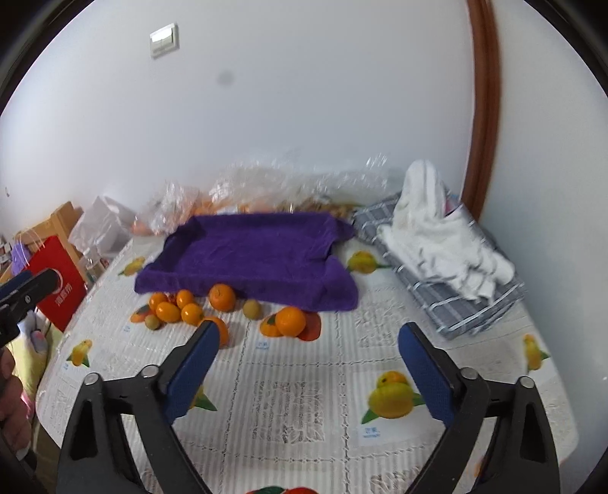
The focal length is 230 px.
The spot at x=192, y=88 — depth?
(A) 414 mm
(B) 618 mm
(A)

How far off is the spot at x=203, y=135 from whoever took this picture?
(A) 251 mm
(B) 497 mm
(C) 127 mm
(B)

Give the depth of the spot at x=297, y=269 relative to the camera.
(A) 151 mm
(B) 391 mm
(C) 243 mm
(B)

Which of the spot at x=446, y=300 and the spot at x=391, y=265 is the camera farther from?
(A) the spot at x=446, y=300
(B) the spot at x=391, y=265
(B)

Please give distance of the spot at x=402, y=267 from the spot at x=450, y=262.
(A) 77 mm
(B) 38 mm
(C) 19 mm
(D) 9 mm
(A)

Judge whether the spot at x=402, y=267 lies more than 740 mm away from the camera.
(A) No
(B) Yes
(A)

